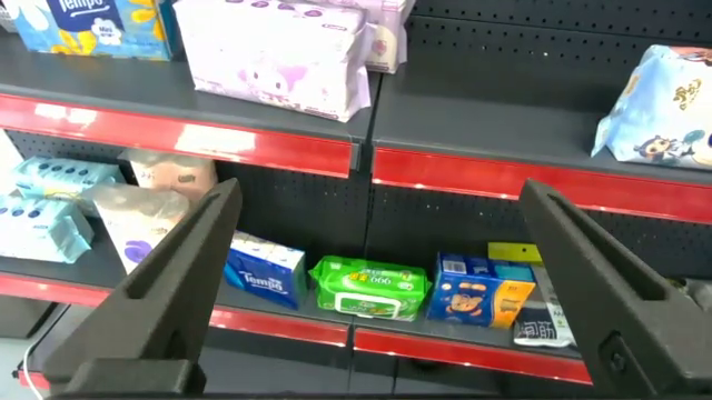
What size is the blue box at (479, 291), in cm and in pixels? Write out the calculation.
Actual size ~ 15.7 cm
Edges: (434, 285), (526, 298)
Size in pixels = sqrt((526 - 434)**2 + (298 - 285)**2) = 93 px
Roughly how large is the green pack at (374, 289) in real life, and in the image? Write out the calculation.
Actual size ~ 18.1 cm
Edges: (317, 281), (424, 297)
Size in pixels = sqrt((424 - 317)**2 + (297 - 281)**2) = 108 px
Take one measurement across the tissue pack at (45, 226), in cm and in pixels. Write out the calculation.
Actual size ~ 11.6 cm
Edges: (42, 259), (48, 199)
Size in pixels = sqrt((48 - 42)**2 + (259 - 199)**2) = 60 px
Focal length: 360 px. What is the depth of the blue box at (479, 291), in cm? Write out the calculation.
Distance = focal length * actual size / size in pixels = 360 * 15.7 / 93 = 60.8 cm
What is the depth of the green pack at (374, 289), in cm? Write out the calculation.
Distance = focal length * actual size / size in pixels = 360 * 18.1 / 108 = 60.3 cm
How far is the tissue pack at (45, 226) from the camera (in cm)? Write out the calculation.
Distance = focal length * actual size / size in pixels = 360 * 11.6 / 60 = 69.6 cm
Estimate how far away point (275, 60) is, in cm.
37.3
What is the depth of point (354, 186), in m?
0.768
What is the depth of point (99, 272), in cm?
69.6
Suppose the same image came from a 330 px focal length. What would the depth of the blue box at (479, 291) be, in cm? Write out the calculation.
Distance = focal length * actual size / size in pixels = 330 * 15.7 / 93 = 55.7 cm
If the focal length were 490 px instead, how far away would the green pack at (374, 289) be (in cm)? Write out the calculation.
Distance = focal length * actual size / size in pixels = 490 * 18.1 / 108 = 82.1 cm
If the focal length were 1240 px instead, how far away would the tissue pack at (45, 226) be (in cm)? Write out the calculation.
Distance = focal length * actual size / size in pixels = 1240 * 11.6 / 60 = 239.7 cm
